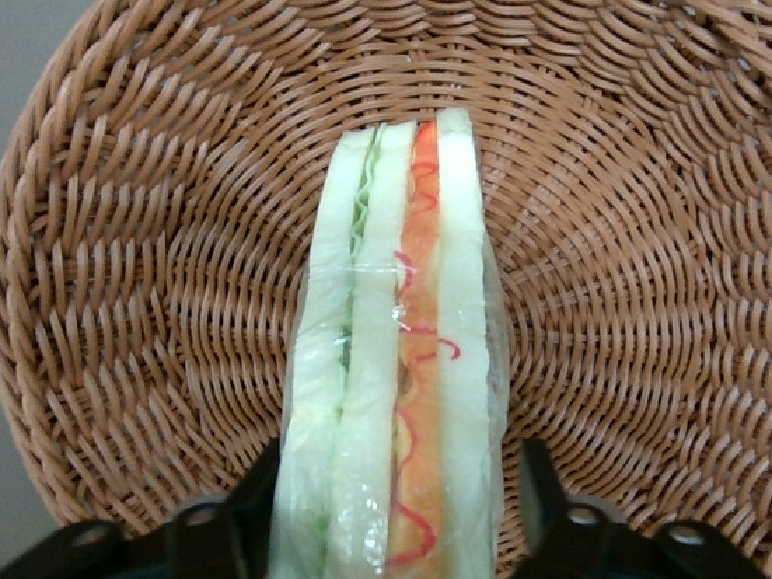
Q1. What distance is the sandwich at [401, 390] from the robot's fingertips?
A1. ~0.050 meters

